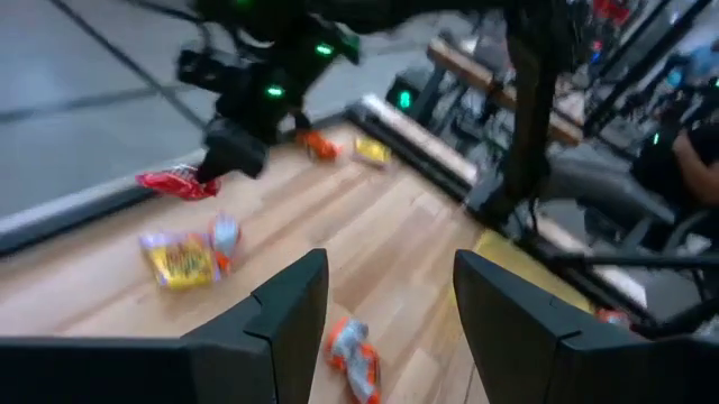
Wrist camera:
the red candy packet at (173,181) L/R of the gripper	left
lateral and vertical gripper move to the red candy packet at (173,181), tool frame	left 21.5 centimetres, down 5.4 centimetres
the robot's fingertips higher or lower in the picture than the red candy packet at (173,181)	lower
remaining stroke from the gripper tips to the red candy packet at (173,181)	28.0 centimetres
